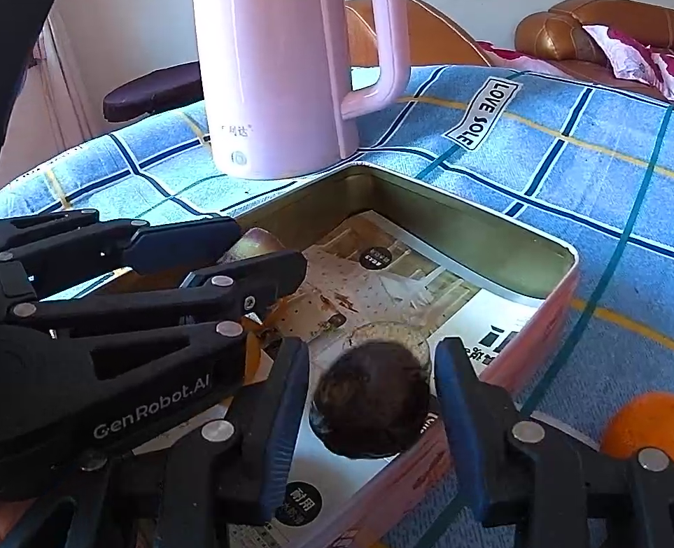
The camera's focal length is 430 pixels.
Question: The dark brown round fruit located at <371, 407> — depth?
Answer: 3.9 inches

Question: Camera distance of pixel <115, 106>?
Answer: 59.7 inches

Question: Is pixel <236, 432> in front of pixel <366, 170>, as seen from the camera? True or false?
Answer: true

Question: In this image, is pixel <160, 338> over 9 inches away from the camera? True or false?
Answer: false

